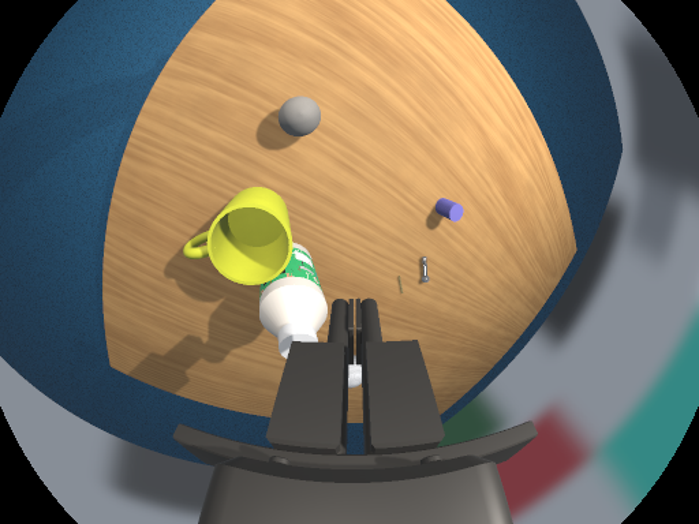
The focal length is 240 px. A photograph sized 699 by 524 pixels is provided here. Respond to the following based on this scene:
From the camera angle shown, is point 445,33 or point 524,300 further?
point 524,300

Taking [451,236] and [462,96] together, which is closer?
[462,96]

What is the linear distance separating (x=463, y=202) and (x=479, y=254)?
0.364 feet

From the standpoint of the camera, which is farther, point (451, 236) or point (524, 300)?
point (524, 300)

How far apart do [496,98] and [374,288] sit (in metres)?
0.342

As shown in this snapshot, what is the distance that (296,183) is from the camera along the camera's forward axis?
0.233m

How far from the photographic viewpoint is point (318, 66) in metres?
0.179

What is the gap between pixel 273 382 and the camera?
363 mm

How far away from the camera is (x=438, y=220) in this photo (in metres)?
0.305

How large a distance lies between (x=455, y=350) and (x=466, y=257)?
257mm

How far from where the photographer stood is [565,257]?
50.8 centimetres

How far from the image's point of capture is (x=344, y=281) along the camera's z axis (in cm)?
30.6

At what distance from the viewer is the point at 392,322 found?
370 millimetres

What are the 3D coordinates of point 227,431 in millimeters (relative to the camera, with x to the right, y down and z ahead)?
(-1361, 1893, 1886)

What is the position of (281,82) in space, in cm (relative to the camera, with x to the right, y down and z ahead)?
(-6.7, -17.8, 17.8)

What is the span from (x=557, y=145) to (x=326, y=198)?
252.5cm

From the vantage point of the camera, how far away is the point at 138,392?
52.23 inches
